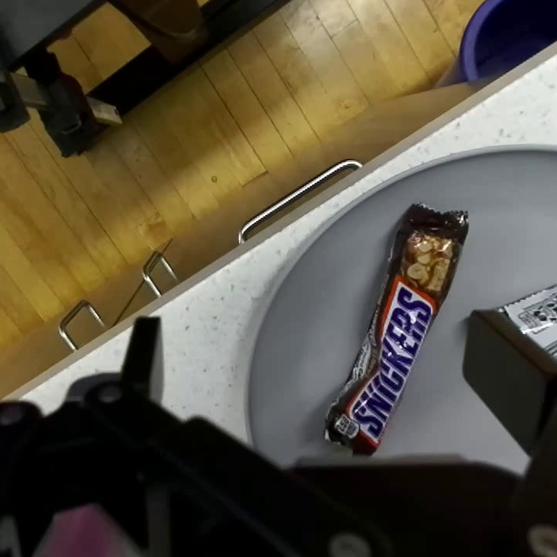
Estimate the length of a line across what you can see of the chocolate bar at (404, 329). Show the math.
Actual size ≈ 2.5 cm
Edge pixels: (373, 318), (424, 337)
Size in the image = √((424 − 373)² + (337 − 318)²) = 54 px
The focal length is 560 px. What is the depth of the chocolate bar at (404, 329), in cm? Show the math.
Depth = focal length × actual size ÷ size in the image = 560 × 2.5 ÷ 54 = 25.9 cm
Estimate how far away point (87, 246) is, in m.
1.206
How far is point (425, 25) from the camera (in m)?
1.071
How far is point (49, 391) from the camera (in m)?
0.328
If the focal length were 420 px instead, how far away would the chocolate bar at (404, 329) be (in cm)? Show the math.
Depth = focal length × actual size ÷ size in the image = 420 × 2.5 ÷ 54 = 19.4 cm
